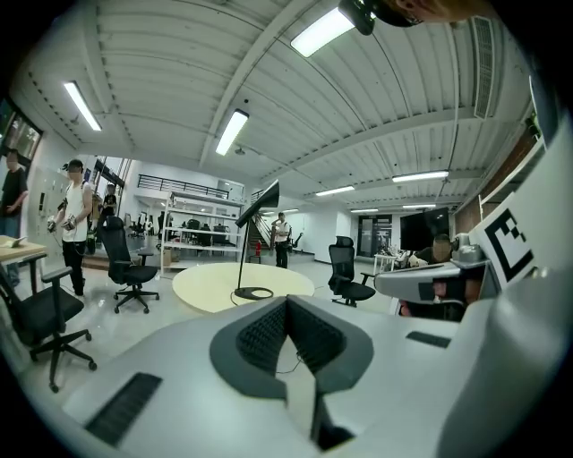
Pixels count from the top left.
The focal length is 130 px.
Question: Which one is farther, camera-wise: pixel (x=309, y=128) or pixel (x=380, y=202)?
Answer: pixel (x=380, y=202)

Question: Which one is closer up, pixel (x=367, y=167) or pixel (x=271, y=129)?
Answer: pixel (x=271, y=129)

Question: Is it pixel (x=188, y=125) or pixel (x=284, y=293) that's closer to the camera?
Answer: pixel (x=284, y=293)

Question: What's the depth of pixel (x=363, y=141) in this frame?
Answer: 1.86 metres

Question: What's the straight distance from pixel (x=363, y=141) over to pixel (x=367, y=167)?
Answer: 1.35 metres

